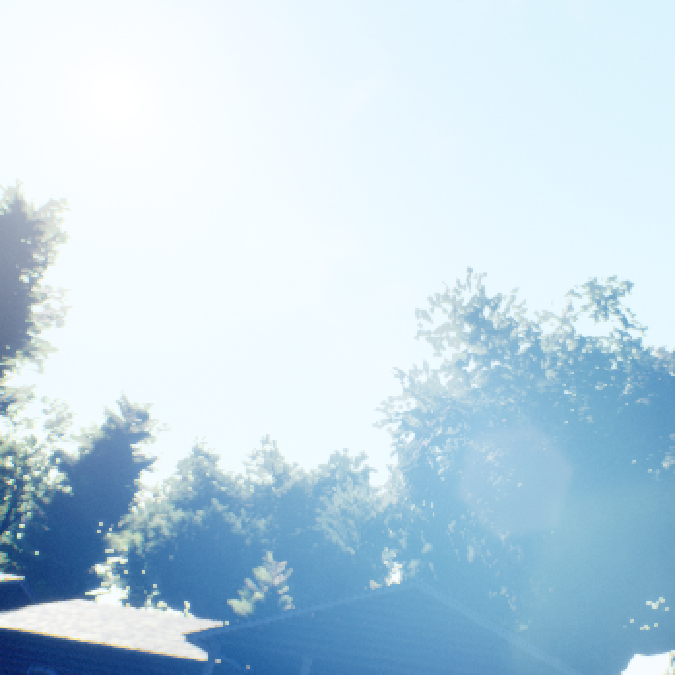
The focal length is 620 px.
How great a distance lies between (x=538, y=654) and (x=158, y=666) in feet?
43.4

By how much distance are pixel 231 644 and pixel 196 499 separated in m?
55.4

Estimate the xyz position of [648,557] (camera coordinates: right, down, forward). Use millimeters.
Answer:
(16404, 11668, 29597)

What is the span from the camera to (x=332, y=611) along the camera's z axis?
633 inches

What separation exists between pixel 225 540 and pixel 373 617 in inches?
1863

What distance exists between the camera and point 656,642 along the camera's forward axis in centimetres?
3165

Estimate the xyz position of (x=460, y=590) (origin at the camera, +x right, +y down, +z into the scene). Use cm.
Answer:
(601, 1233, 2830)

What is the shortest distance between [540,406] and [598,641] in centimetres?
1238

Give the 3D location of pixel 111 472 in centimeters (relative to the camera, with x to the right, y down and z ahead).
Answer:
(-1670, 1065, 4944)

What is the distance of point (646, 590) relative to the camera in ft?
96.0

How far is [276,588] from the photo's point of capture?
154 ft

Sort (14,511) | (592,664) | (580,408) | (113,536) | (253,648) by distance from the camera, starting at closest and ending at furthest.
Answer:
(253,648), (592,664), (580,408), (113,536), (14,511)

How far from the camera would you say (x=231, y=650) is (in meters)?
17.0

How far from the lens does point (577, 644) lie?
28.0 metres

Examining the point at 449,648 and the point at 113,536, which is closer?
the point at 449,648

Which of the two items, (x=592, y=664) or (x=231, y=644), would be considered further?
(x=592, y=664)

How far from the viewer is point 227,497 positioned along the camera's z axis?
7320cm

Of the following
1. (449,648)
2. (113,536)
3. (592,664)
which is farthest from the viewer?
(113,536)

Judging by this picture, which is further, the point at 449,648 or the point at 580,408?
the point at 580,408

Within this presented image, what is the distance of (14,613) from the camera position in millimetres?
23614

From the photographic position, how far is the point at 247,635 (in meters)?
16.1

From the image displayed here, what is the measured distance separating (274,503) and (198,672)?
55.2 meters

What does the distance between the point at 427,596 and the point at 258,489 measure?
6341 centimetres
